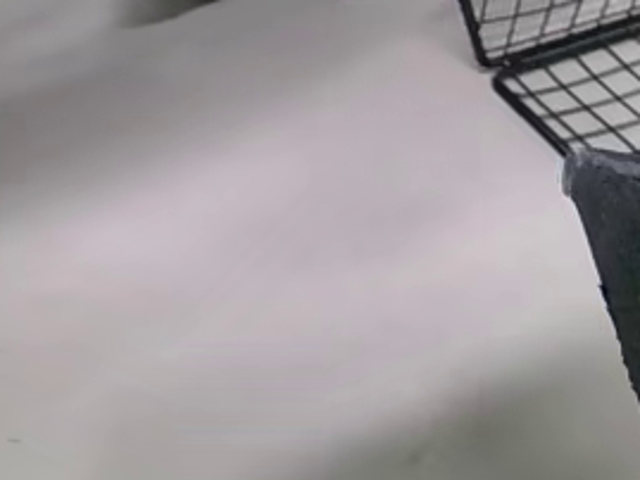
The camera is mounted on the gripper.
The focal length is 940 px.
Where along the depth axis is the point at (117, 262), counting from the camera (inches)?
Approximately 10.5in.
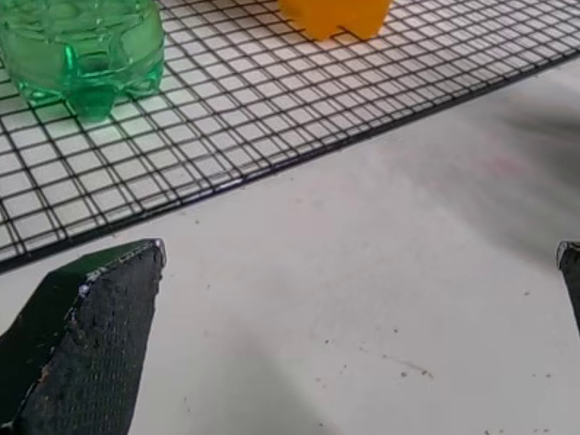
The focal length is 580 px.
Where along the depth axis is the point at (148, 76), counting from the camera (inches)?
Approximately 9.1in.
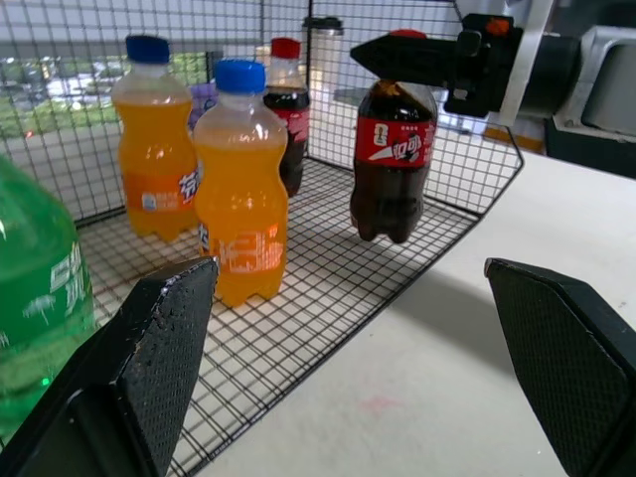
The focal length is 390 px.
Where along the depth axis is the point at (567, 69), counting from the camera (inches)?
Approximately 8.5in.
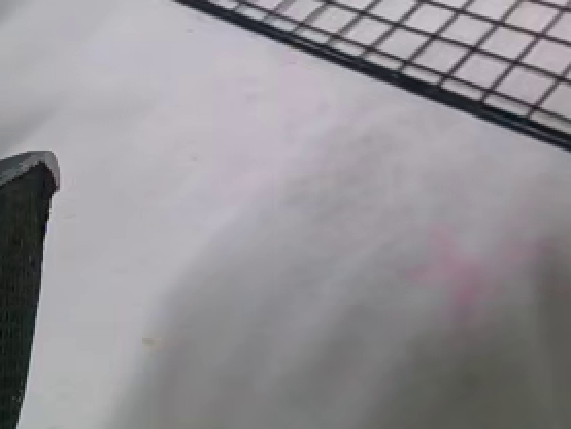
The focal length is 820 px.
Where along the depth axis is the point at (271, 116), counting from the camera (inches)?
Approximately 8.3in.
